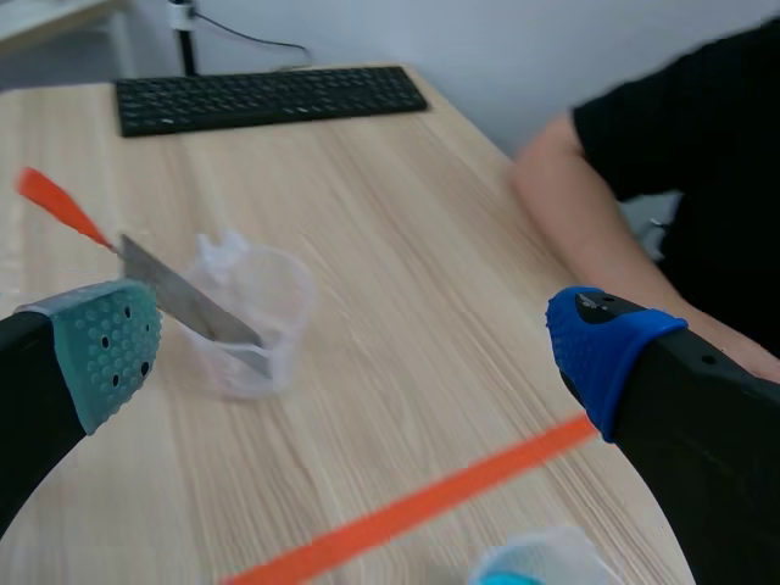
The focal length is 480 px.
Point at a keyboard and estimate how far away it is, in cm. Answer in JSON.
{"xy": [155, 106], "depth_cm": 58.4}
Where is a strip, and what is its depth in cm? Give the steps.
Location: (332, 549)
Edges: (404, 497), (417, 524)
Apparent size = √((417 − 404)² + (524 − 497)²) = 30 px
True size ≈ 1.9 cm
Distance = focal length × true size ÷ apparent size = 480 × 1.9 ÷ 30 = 30.4 cm
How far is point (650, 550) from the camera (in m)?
0.325
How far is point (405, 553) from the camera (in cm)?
30.4
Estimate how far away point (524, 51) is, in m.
0.740
